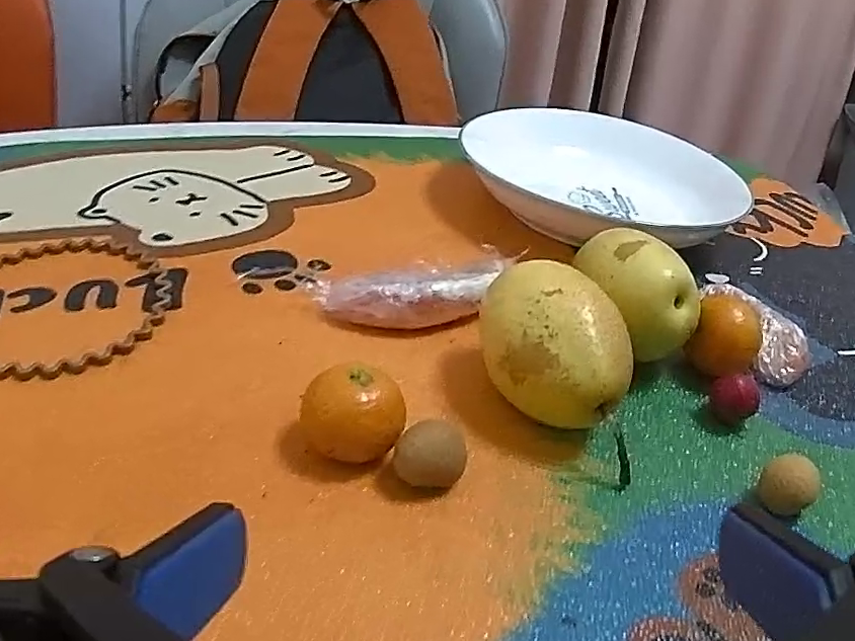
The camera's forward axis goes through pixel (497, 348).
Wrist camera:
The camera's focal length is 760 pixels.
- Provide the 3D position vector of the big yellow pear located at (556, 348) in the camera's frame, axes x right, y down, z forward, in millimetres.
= (29, 7, 292)
